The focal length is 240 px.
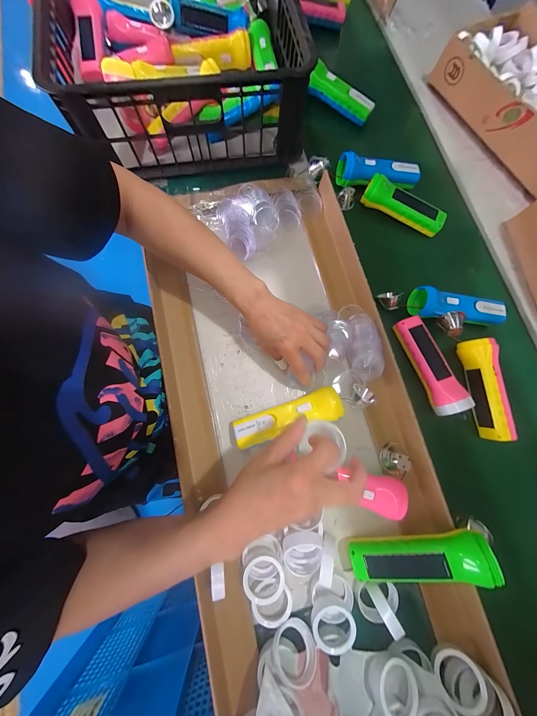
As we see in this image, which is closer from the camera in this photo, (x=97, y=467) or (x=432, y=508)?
(x=97, y=467)

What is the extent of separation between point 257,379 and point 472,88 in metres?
0.756

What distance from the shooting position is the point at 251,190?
423mm

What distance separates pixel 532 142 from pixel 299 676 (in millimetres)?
926

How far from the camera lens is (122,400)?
0.246 metres

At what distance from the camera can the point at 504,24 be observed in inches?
20.24

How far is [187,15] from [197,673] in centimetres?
136.4

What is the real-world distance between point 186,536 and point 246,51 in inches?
32.08

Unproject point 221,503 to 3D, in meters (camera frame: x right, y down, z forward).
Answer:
(-0.042, 0.131, 0.214)

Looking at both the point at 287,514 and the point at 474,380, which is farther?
the point at 474,380

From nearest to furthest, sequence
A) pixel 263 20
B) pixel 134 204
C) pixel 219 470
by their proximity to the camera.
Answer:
pixel 134 204
pixel 219 470
pixel 263 20

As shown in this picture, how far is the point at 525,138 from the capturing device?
456 millimetres

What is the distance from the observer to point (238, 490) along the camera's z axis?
21.6cm

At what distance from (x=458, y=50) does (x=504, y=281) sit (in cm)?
51.2

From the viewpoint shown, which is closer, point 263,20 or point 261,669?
point 261,669

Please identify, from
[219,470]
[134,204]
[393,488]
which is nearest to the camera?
[134,204]

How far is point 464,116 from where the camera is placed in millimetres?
529

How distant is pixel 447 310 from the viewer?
398 mm

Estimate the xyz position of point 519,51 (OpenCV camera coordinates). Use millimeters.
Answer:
(531, -649, 501)

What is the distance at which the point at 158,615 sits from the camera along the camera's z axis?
0.719m

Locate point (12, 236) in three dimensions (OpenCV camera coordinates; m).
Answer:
(-0.272, -0.129, 0.251)

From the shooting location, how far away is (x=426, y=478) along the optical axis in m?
0.333

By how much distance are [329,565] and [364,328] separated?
12.77 inches
